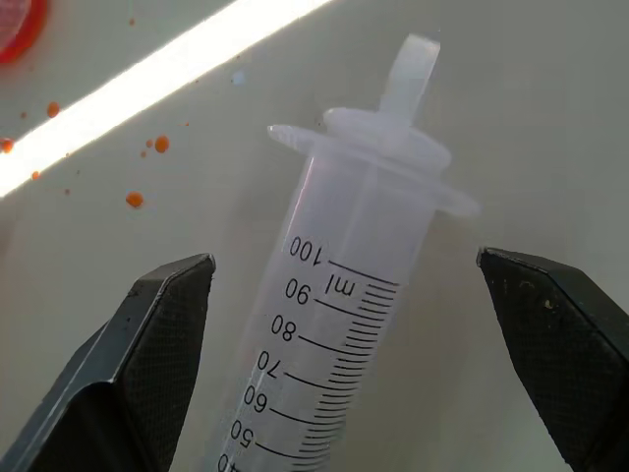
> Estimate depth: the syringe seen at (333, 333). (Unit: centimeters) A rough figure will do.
9 cm.
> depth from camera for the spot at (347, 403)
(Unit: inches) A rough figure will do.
4 in.
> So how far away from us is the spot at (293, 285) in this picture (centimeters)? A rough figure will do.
10 cm.
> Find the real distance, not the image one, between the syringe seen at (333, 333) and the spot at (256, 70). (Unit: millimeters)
105 mm.
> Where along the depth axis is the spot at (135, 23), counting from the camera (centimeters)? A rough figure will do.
16 cm.
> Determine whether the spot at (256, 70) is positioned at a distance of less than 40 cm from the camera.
Yes.
